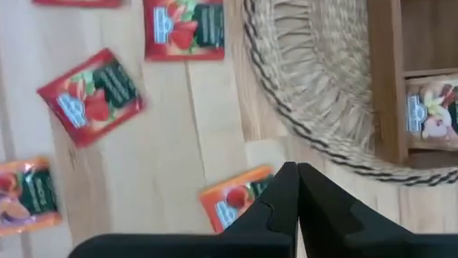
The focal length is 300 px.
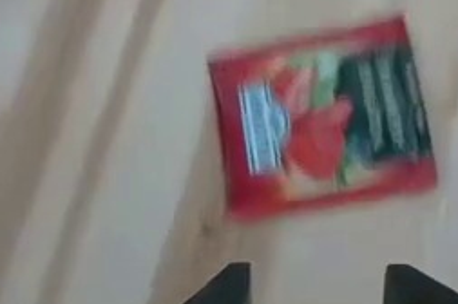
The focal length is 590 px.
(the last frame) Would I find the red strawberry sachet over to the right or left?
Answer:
Right
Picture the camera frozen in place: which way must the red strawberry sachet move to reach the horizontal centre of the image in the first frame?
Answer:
Right
